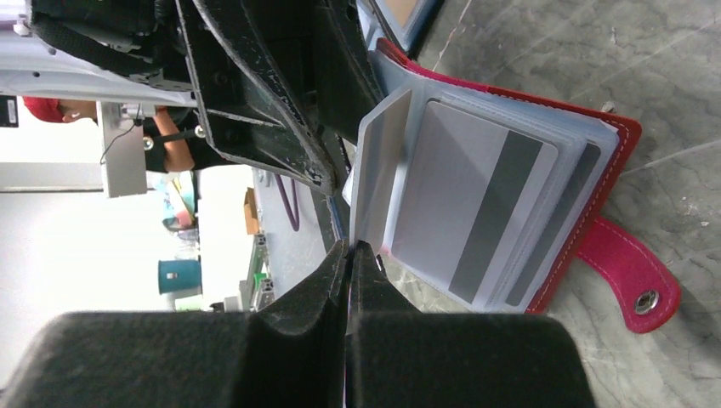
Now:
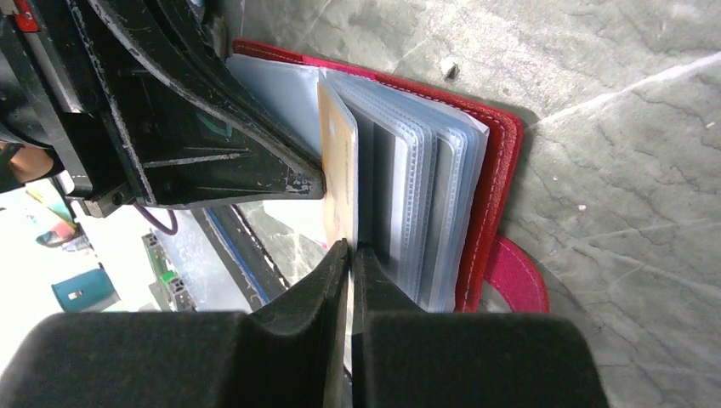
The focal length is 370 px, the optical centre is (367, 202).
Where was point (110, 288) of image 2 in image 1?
[198, 280]
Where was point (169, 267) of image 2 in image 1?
[264, 269]
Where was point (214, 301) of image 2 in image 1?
hidden
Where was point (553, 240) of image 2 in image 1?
[672, 252]
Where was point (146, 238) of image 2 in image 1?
[258, 237]
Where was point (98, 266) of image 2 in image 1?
[197, 258]
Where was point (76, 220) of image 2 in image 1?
[196, 215]
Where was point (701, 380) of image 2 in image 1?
out of view
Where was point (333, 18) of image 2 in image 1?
[518, 68]
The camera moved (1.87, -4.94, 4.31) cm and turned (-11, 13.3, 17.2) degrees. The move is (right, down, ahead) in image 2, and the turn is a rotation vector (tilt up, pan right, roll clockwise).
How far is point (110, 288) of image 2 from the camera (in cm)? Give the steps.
Same point in image 1: (198, 280)
Lens distortion: small
Without the rotation = (198, 280) rotated by (11, -13.3, -17.2) degrees = (115, 279)
Disparity in y = 279 - 288 = -9 px, too small to triangulate
Depth ≈ 234.2 cm
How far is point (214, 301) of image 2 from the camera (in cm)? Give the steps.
Same point in image 1: hidden, so can't triangulate
Depth ≈ 55.4 cm
